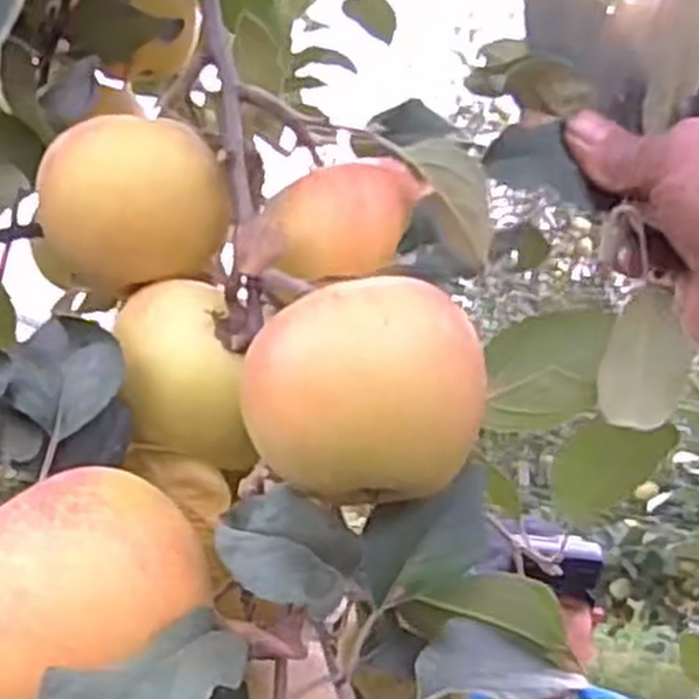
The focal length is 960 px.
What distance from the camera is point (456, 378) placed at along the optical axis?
0.933 feet

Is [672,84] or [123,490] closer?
[123,490]

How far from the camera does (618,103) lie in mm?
363

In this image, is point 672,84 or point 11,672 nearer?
point 11,672

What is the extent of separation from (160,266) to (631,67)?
189mm

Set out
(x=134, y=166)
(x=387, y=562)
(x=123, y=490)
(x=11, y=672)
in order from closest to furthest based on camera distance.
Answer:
(x=11, y=672) < (x=123, y=490) < (x=387, y=562) < (x=134, y=166)

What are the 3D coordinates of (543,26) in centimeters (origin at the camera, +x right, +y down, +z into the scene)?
(7.6, -12.6, 38.0)

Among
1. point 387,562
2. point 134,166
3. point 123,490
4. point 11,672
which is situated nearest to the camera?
point 11,672

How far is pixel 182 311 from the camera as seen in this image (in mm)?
348

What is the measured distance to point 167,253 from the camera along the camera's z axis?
0.362 meters

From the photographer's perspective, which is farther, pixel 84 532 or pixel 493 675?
pixel 493 675

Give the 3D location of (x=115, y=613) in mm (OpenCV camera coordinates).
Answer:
(-64, 72, 261)

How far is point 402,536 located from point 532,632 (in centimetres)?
9.5

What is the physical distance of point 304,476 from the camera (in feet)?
0.934

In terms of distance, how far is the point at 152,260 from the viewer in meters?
0.361

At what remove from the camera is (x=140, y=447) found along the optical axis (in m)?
0.356

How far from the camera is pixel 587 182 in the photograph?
35.2 cm

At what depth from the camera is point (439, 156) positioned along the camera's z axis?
340 mm

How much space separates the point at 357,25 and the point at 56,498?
56.0cm

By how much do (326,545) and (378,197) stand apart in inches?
5.16

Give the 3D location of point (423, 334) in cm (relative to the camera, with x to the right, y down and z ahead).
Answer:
(2.1, -0.4, 27.7)

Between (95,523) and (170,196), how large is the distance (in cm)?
13.6

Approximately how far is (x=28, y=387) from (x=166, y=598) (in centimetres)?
9.9
